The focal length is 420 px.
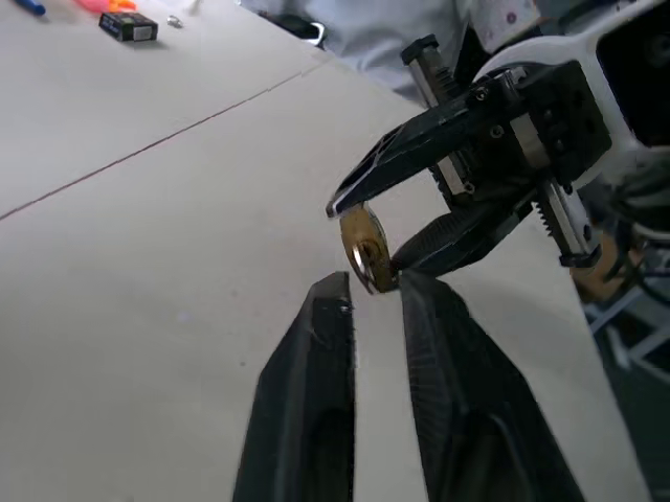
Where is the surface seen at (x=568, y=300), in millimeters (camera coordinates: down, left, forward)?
(42, -205, 358)

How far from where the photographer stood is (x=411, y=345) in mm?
84

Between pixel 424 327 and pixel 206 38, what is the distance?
494 mm

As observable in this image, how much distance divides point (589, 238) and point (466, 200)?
4.7 centimetres

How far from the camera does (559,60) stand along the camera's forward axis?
0.142m

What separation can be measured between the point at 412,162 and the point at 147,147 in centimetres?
21.7

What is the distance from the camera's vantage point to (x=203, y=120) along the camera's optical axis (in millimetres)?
334

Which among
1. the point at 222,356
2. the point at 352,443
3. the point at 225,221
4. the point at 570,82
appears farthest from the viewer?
the point at 225,221

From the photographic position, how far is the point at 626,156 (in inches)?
5.46

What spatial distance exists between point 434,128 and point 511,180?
43 mm

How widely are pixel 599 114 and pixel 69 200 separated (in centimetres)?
24.3

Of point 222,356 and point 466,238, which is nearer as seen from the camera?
point 466,238

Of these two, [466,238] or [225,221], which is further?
[225,221]

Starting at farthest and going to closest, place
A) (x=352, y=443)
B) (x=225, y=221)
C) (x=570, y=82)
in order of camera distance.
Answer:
(x=225, y=221) > (x=570, y=82) > (x=352, y=443)

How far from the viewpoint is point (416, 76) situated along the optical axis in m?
0.171

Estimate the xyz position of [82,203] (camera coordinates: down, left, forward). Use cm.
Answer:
(-2.6, 13.4, 21.7)

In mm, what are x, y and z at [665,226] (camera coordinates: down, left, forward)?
(-16, -199, 245)

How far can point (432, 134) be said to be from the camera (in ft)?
0.433

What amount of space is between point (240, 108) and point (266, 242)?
0.586 feet

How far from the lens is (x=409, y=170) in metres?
0.130

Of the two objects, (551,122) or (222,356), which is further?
(222,356)

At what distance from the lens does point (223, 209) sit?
0.865ft

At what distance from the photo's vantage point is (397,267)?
127 millimetres
